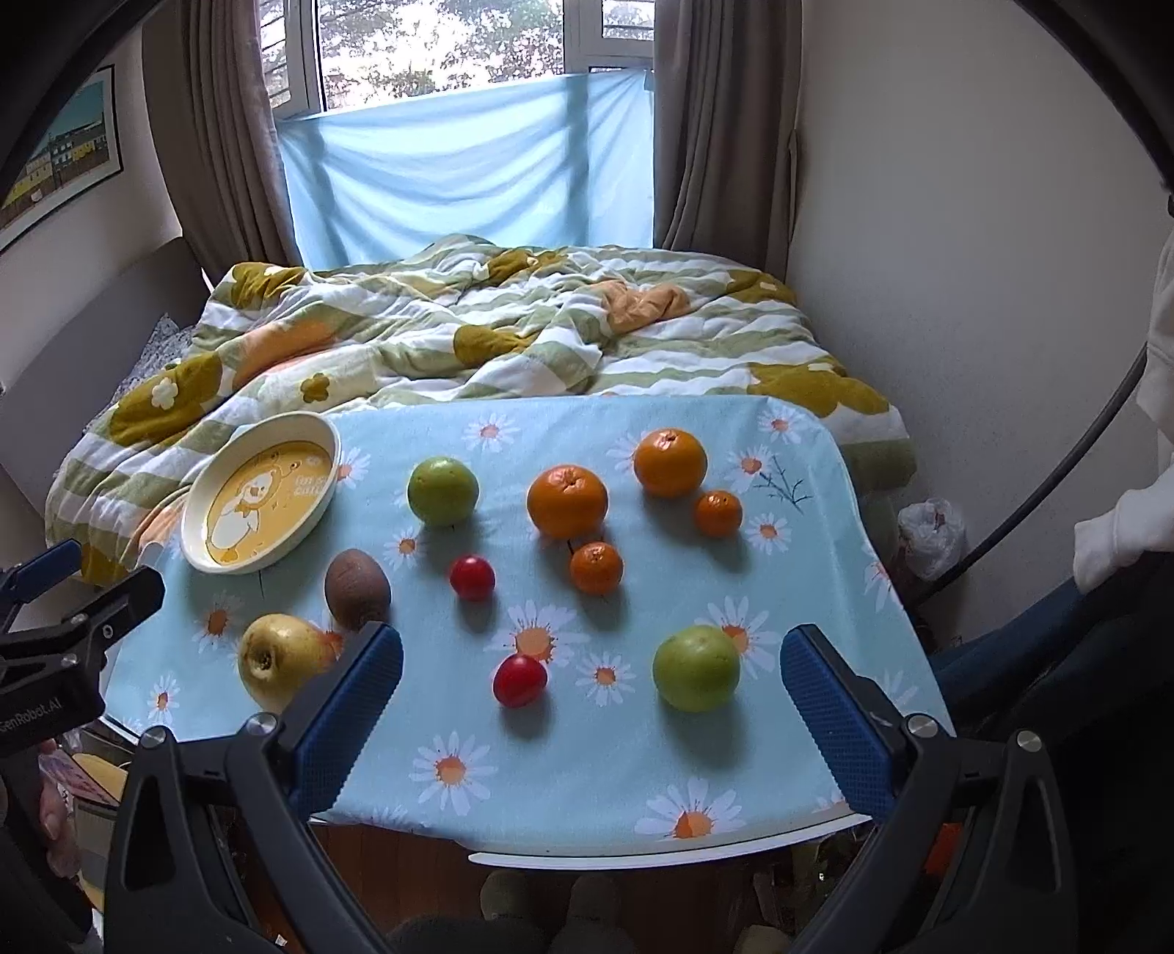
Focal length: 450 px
Query: Would you say the large orange at x=569, y=498 is wider than 4.9 inches? Answer in JSON.
Result: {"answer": false}
Query: How wide is the red oblong tomato at x=519, y=680 where the fingers would close on it in inches? Answer in JSON.
Result: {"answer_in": 1.1}
Query: Give an estimate of the distance between the daisy cloth at x=593, y=770 and the large orange at x=569, y=498. Report lengths in inches. Answer in JSON.
Result: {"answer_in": 7.1}
Query: closer to camera: the large orange at x=569, y=498 or the red oblong tomato at x=519, y=680? Answer in JSON.
Result: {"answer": "red oblong tomato"}
